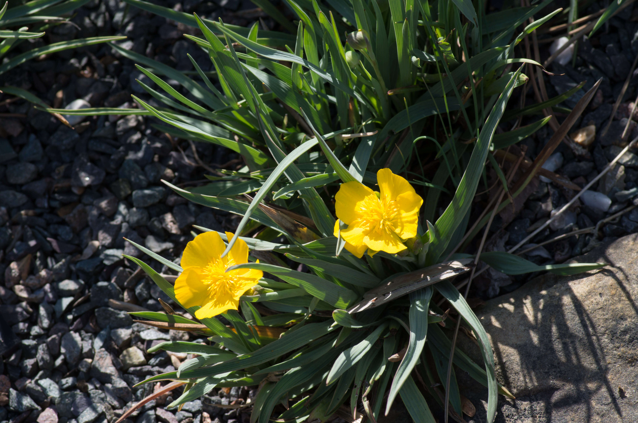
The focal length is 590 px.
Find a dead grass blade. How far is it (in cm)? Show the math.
Pixel: (411, 283)
Endpoints: (348, 310), (471, 260)
Apparent size = sqrt((471 - 348)**2 + (310 - 260)**2) = 133 px
Physical size ~ 4.1 cm
Distance from the camera = focal length * physical size / apparent size = 590 * 4.1 / 133 = 18.2 cm
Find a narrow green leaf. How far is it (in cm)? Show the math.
Pixel: (469, 177)
Endpoints: (431, 262), (519, 70)
Apparent size = sqrt((519 - 431)**2 + (262 - 70)**2) = 211 px
Physical size ~ 6.2 cm
Distance from the camera = focal length * physical size / apparent size = 590 * 6.2 / 211 = 17.3 cm
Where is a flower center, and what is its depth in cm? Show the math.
Pixel: (220, 277)
Endpoints: (216, 259), (223, 294)
Apparent size = sqrt((223 - 216)**2 + (294 - 259)**2) = 36 px
Physical size ~ 1.1 cm
Distance from the camera = focal length * physical size / apparent size = 590 * 1.1 / 36 = 18.0 cm
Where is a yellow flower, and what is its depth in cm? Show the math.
Pixel: (377, 214)
Endpoints: (334, 235), (418, 195)
Apparent size = sqrt((418 - 334)**2 + (235 - 195)**2) = 93 px
Physical size ~ 2.6 cm
Distance from the camera = focal length * physical size / apparent size = 590 * 2.6 / 93 = 16.5 cm
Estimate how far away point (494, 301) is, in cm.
20.0
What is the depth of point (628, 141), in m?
0.21
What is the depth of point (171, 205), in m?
0.24
